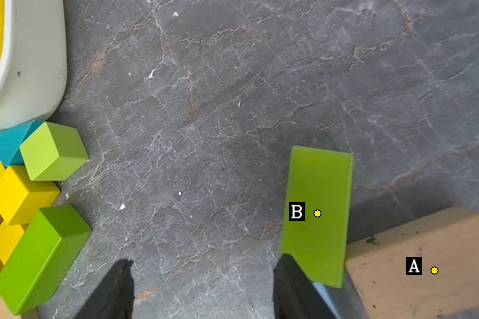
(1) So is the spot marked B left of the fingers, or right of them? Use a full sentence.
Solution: Aligning the TCP with the spot marked B requires a shift to the right.
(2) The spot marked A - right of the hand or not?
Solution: Yes.
